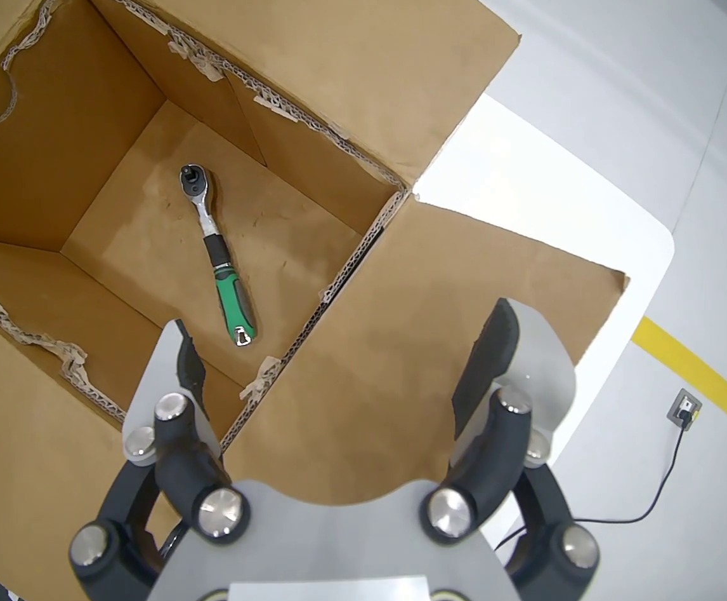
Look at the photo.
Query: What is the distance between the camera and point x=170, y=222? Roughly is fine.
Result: about 13 inches
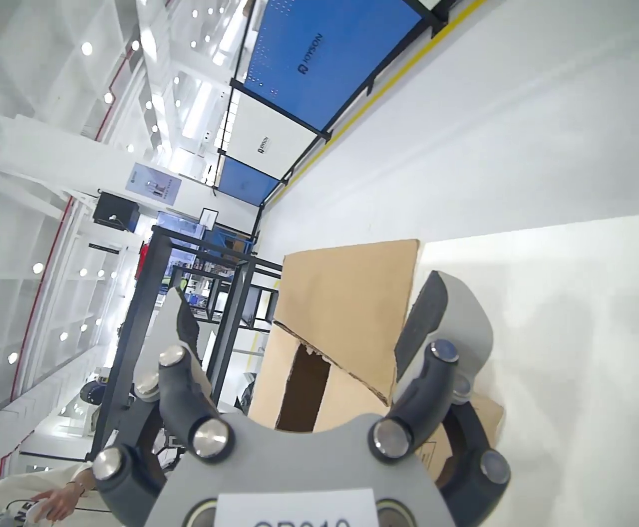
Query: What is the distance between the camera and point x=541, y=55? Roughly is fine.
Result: about 34 inches
